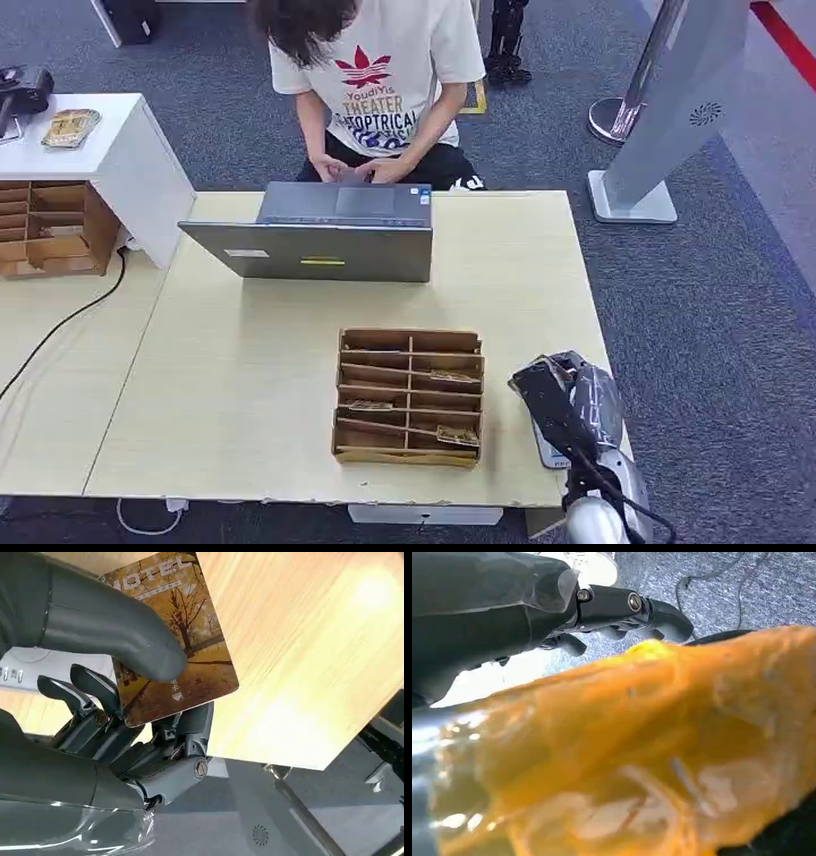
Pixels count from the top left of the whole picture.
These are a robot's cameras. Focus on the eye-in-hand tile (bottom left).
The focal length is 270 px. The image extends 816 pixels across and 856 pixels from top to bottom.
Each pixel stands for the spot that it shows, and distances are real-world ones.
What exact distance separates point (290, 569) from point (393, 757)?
1.977 m

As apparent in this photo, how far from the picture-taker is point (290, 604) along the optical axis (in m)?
0.269

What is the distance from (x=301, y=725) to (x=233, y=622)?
22.1 cm

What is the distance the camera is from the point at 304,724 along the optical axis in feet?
1.350

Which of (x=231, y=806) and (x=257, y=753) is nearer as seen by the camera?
(x=257, y=753)

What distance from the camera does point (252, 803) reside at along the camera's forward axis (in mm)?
1362

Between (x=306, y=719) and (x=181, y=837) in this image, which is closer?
(x=306, y=719)

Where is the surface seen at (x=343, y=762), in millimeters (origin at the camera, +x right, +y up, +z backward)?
(1288, -540, -2573)

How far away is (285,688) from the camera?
34.5 cm

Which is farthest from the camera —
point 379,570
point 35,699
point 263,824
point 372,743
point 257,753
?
point 372,743

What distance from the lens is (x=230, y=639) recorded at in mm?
263

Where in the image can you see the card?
[202, 661]

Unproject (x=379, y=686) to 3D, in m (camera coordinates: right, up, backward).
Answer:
(0.267, 0.026, -0.430)

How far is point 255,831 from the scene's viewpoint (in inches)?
51.38

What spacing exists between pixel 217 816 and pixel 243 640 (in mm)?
2081

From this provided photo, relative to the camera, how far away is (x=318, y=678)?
1.181 feet

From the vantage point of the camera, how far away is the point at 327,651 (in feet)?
1.105
